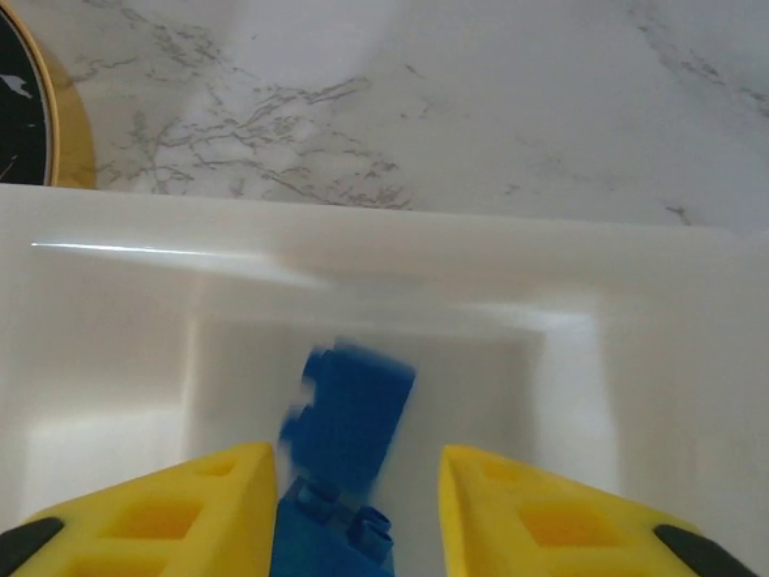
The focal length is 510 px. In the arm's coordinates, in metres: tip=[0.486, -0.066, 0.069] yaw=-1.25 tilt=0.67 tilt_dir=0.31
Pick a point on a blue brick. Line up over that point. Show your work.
Blue brick: at (329, 560)
Spot straight below the gripper: (358, 456)
Offset right in the picture ≈ -0.005 m
Offset up in the picture ≈ -0.022 m
Picture right, in the arm's axes = (cos(yaw), sin(yaw)) = (cos(-1.25), sin(-1.25)) = (0.315, -0.949)
Picture up, in the arm's axes = (-sin(yaw), cos(yaw)) = (0.949, 0.315)
Move = offset right * picture right + offset up * picture up = -0.005 * (0.315, -0.949) + (-0.022) * (0.949, 0.315) = (-0.022, -0.002) m
Target = tip + move = (0.486, -0.066) + (-0.022, -0.002) = (0.464, -0.068) m
Distance to move = sqrt((-0.022)^2 + (-0.002)^2) = 0.022 m
Lined up already (within 0.02 m)? 0.022 >= 0.02, so no
